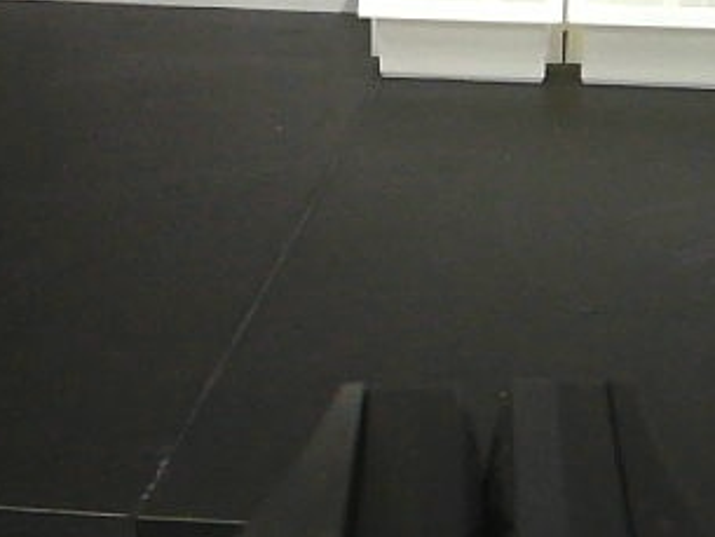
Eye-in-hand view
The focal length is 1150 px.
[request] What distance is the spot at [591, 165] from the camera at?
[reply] Roughly 28.0 inches from the viewpoint.
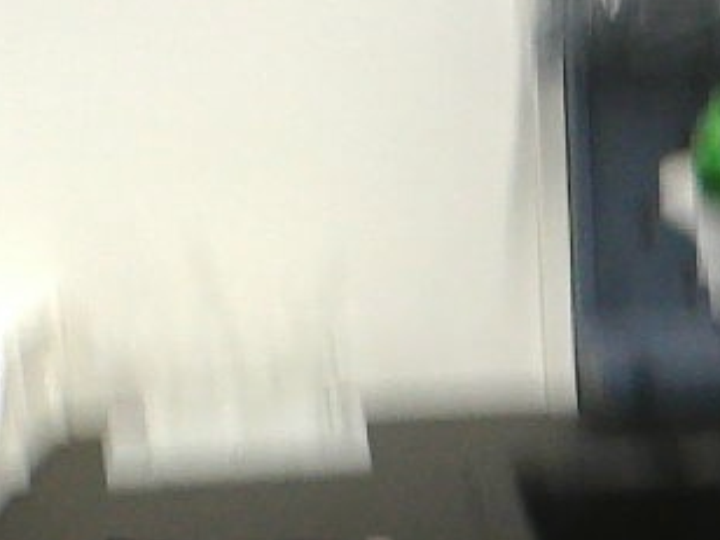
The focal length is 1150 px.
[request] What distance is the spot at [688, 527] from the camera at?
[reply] Roughly 34.5 inches from the viewpoint.
